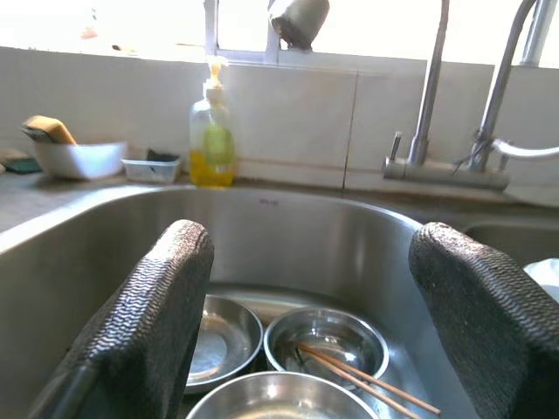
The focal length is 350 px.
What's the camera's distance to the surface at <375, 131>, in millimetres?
573 millimetres.
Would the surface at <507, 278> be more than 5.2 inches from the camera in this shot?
No.
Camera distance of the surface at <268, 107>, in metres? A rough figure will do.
I'd say 0.58 metres.
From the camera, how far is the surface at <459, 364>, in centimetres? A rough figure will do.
8 centimetres from the camera.
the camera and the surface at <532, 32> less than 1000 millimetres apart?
Yes.
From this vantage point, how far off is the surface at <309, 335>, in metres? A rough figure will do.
0.50 metres, roughly.
